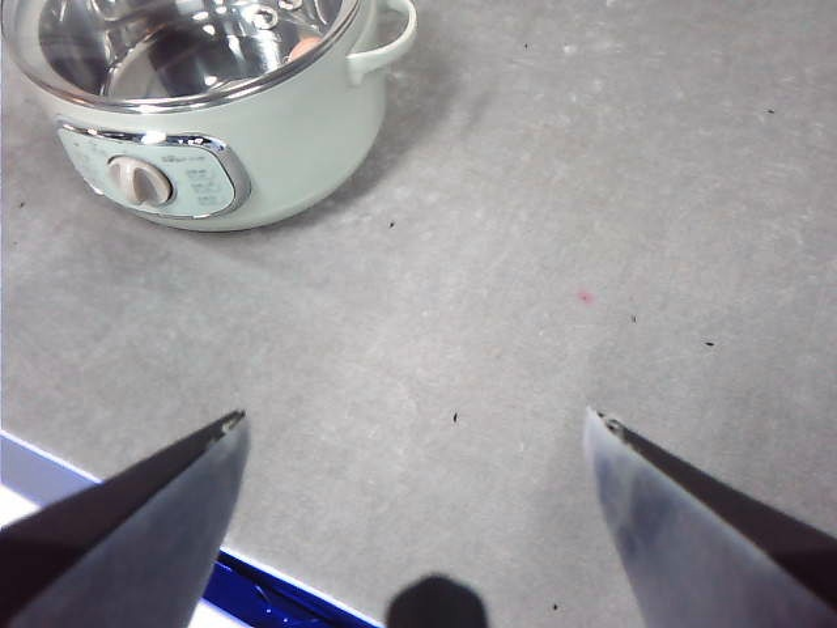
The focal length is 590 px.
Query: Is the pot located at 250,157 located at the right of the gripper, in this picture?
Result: No
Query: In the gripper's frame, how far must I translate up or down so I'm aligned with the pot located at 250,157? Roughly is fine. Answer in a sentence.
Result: The TCP, moving up or down in the end effector's frame to center on the pot located at 250,157, needs to go 3 cm up.
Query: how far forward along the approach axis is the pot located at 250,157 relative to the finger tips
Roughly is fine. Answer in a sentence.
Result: Projected onto the approach axis, the distance from the fingertips to the pot located at 250,157 comes to 28 cm.
